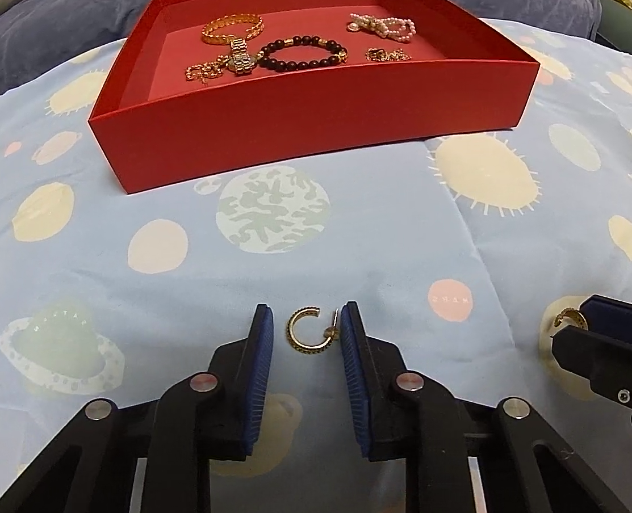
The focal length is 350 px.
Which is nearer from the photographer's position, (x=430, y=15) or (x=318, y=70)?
(x=318, y=70)

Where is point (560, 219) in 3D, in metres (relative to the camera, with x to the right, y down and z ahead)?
(0.131, -0.017, 0.155)

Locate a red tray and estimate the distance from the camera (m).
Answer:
[308,114], 0.152 m

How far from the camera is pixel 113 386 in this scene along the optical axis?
0.111m

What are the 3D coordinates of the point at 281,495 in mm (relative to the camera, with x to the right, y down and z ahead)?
(-11, 78, 95)

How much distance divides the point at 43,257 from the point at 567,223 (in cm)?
27.5

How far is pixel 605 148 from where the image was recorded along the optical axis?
0.192m

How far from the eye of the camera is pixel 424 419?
0.067 metres

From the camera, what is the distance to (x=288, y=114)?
0.149 m

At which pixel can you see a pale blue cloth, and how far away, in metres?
[250, 261], 0.142 metres

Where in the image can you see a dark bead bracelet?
(304,53)

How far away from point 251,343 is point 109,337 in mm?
67

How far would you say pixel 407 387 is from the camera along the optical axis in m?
0.077

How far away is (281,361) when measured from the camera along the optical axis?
120 millimetres

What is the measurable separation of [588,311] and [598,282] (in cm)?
4.2

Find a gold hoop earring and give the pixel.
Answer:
(308, 331)

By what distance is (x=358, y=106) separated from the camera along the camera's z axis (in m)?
0.155

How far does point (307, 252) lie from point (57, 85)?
30.0 cm

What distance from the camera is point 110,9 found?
0.512 metres

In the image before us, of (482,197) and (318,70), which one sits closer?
(318,70)

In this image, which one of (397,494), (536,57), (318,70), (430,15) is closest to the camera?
(397,494)
